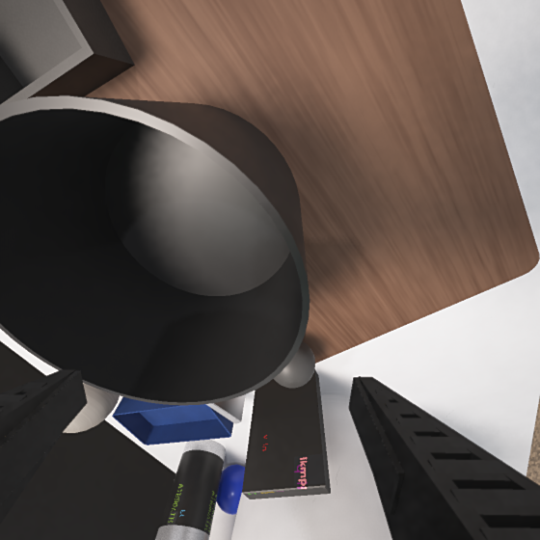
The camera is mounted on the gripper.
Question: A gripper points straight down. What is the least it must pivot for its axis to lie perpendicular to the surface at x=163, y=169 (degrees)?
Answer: About 0 deg.

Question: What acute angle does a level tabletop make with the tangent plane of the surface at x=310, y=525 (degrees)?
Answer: About 86 deg.

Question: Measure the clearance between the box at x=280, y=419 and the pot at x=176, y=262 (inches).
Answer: About 4.6 inches.

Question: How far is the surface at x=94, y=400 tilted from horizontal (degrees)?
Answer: About 65 deg.

